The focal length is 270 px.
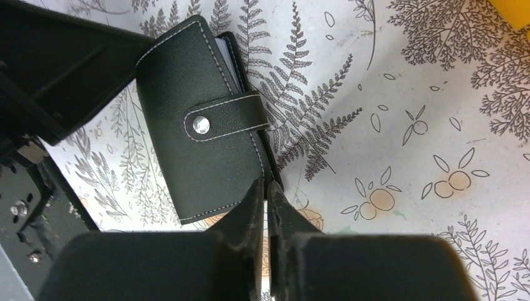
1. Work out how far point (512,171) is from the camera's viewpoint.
approx. 12.3cm
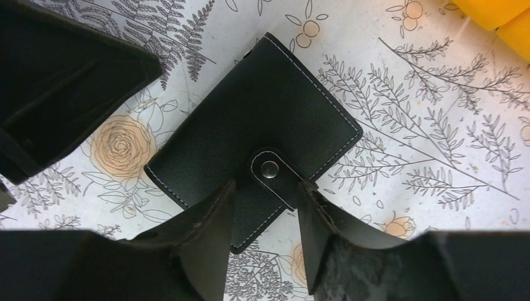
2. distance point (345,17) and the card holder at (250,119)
approx. 8.3cm
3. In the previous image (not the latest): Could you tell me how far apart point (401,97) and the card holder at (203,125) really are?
approx. 10.4cm
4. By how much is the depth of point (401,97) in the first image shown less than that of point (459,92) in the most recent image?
2.9cm
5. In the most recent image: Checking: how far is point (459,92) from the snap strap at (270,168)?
approx. 12.6cm
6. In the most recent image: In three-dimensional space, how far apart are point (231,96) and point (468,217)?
approx. 17.2cm
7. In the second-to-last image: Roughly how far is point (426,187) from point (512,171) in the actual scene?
approx. 3.6cm
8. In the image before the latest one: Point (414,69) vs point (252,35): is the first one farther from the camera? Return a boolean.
false
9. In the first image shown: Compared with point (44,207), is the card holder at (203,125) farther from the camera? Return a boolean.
false
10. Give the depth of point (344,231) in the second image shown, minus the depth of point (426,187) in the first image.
-5.7cm
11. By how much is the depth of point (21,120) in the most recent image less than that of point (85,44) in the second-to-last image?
4.2cm
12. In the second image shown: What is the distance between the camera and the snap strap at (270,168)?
approx. 15.1cm
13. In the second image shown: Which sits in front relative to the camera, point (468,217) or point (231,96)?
point (231,96)
